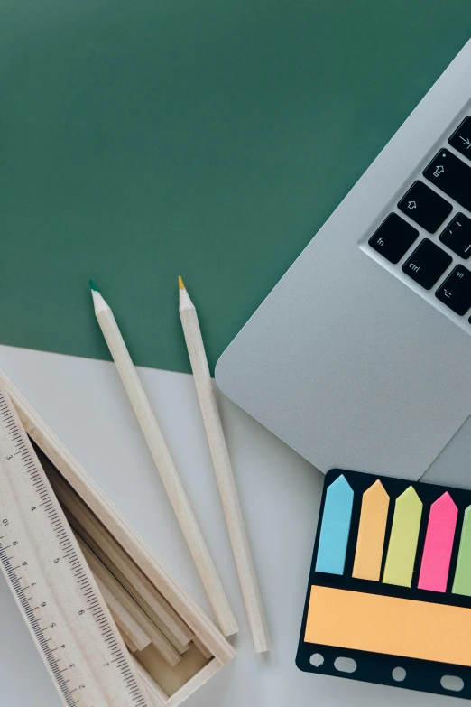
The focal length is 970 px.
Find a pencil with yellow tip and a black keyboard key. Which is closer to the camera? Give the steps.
Pencil with yellow tip: at (222, 471), depth ≈ 46.5 cm
Black keyboard key: at (425, 207), depth ≈ 42.2 cm
Compare the depths: 42.2 < 46.5
Answer: black keyboard key
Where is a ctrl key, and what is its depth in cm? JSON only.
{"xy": [427, 264], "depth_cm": 42.4}
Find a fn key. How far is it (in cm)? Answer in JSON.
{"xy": [393, 237], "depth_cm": 42.7}
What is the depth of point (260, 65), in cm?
46.8
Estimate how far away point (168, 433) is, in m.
0.477
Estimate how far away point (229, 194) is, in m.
0.471
